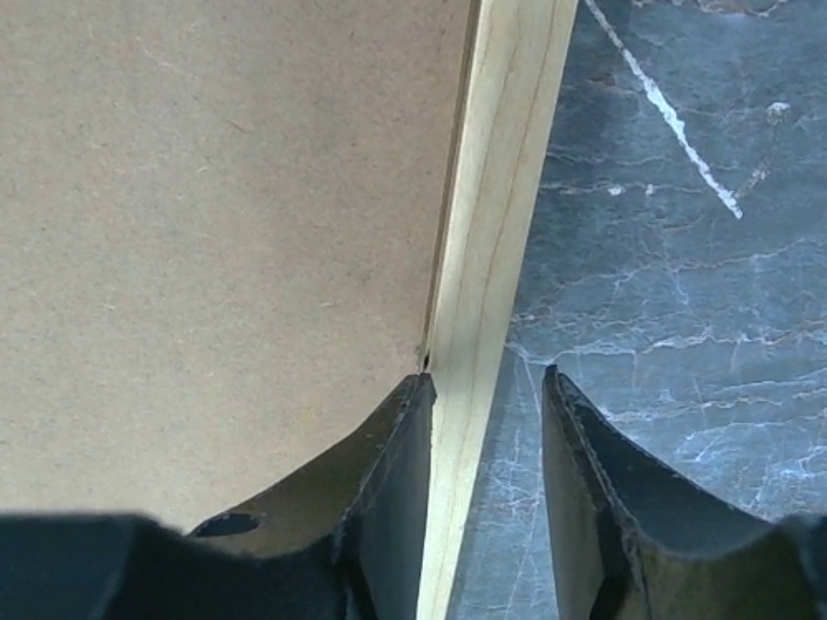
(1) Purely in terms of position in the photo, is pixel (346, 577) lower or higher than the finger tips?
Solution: In the photo, pixel (346, 577) appears lower than the finger tips.
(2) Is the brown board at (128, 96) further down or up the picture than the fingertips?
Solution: The brown board at (128, 96) is further up in the picture.
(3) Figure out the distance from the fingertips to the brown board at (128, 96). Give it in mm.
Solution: The brown board at (128, 96) is located 87 millimetres from the end effector's fingertips.
